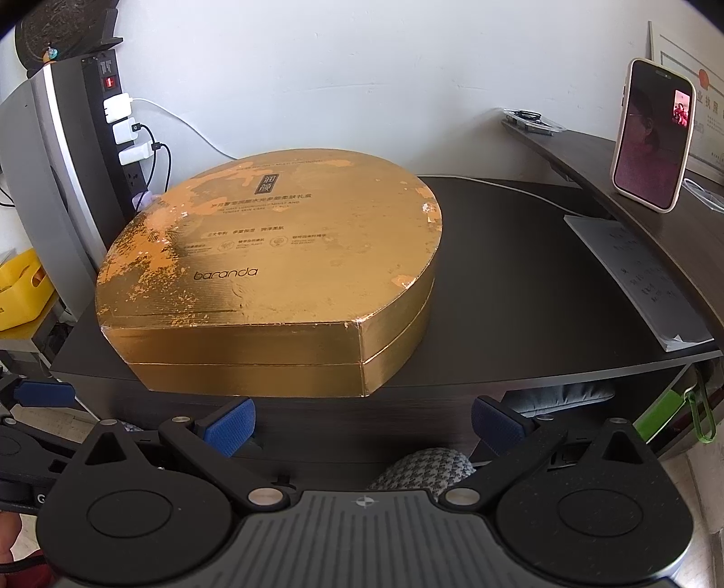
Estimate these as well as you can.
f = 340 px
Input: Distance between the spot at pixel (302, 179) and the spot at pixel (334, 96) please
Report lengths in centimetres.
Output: 27.9
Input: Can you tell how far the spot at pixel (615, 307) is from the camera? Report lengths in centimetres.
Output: 33.0
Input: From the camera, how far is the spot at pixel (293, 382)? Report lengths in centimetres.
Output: 25.6
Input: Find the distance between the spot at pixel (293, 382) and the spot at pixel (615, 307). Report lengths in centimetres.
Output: 37.3
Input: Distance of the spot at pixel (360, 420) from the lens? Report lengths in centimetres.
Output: 33.0
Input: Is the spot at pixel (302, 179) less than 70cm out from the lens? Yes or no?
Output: Yes.
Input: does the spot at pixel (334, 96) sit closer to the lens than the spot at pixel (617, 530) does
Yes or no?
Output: No.
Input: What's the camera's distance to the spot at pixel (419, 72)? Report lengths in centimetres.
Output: 46.8
